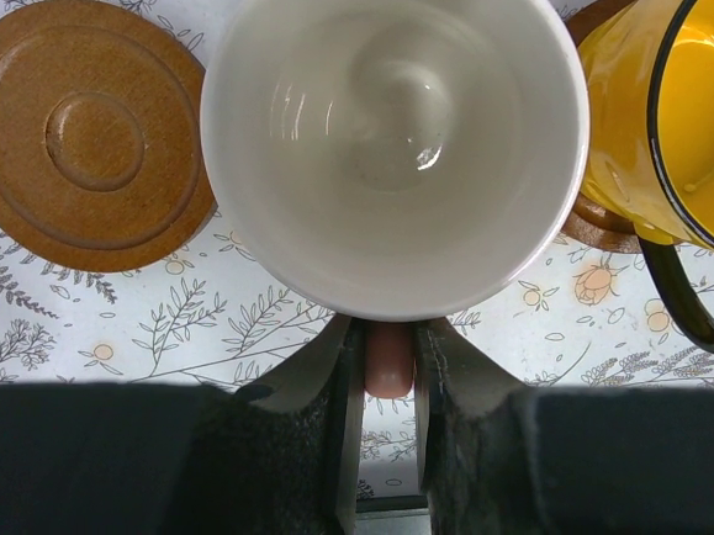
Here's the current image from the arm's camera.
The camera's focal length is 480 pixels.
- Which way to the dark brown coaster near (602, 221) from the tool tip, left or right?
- Looks like right.
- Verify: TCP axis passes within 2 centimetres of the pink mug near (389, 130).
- No
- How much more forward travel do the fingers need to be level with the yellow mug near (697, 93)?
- 9.1 centimetres in the pointing direction.
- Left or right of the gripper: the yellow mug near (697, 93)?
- Confirmed: right.
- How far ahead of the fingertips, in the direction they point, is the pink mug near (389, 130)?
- 4.1 centimetres along the approach axis.
